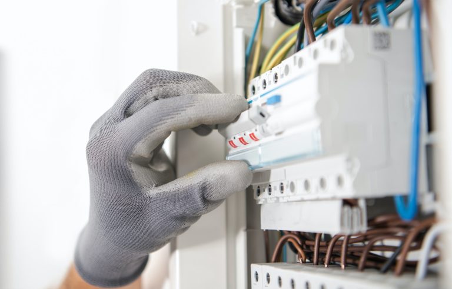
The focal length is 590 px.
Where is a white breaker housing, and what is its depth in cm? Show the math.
Position in the image: (332, 128)
Endpoints: (261, 225), (401, 30)
Apparent span = √((401 − 261)² + (225 − 30)²) = 240 px
True span ≈ 13.6 cm
Distance = focal length × true span / apparent span = 590 × 13.6 / 240 = 33.4 cm
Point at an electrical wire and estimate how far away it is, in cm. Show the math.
Position in the image: (258, 46)
Endpoints: (251, 79), (264, 6)
Apparent span = √((264 − 251)² + (79 − 6)²) = 74 px
True span ≈ 6.0 cm
Distance = focal length × true span / apparent span = 590 × 6.0 / 74 = 47.8 cm
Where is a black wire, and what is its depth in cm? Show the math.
Position in the image: (299, 36)
Endpoints: (297, 51), (302, 17)
Apparent span = √((302 − 297)² + (51 − 17)²) = 34 px
True span ≈ 2.4 cm
Distance = focal length × true span / apparent span = 590 × 2.4 / 34 = 41.6 cm
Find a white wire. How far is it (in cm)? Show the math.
Position in the image: (428, 249)
Endpoints: (416, 279), (439, 223)
Apparent span = √((439 − 416)² + (279 − 223)²) = 61 px
True span ≈ 3.2 cm
Distance = focal length × true span / apparent span = 590 × 3.2 / 61 = 31.0 cm
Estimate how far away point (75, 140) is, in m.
0.605
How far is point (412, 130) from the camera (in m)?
0.332
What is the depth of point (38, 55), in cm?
58.3
